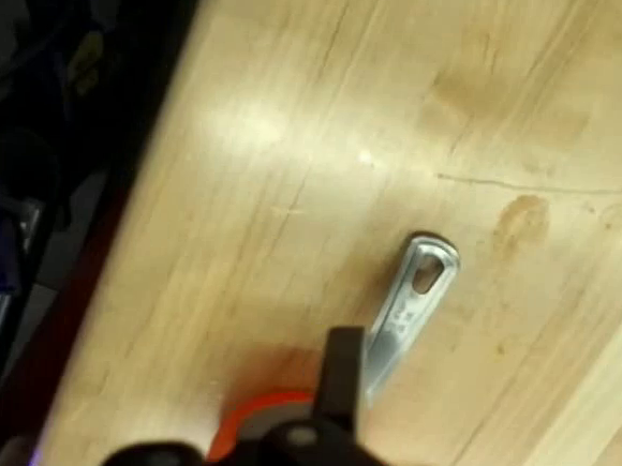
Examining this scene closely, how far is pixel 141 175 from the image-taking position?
0.918 feet

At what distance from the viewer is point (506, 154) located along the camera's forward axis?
265mm

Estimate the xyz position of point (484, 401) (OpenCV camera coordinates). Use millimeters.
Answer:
(68, 67, 302)

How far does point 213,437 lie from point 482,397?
0.351ft

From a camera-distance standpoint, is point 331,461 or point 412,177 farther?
point 412,177

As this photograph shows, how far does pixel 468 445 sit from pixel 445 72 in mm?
150

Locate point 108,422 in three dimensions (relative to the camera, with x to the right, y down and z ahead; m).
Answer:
(-0.077, 0.074, 0.317)

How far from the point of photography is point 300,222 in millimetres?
280

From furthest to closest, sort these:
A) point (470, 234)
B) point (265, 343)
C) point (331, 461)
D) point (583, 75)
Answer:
point (265, 343), point (470, 234), point (583, 75), point (331, 461)

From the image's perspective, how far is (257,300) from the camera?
0.960 feet

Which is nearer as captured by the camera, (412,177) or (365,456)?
(365,456)

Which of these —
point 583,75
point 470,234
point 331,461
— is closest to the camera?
point 331,461

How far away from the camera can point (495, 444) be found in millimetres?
310

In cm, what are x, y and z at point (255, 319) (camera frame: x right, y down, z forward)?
(-2.0, 3.2, 29.5)

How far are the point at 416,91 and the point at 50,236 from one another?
0.672 feet

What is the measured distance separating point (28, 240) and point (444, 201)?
0.638 feet

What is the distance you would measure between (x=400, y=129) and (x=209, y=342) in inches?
4.23

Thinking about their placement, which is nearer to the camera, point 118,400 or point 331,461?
point 331,461

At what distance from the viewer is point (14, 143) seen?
0.380m

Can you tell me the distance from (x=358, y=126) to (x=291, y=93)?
24 millimetres

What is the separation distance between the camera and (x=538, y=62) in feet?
0.829

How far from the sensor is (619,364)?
29.2 cm

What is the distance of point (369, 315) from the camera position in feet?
0.957
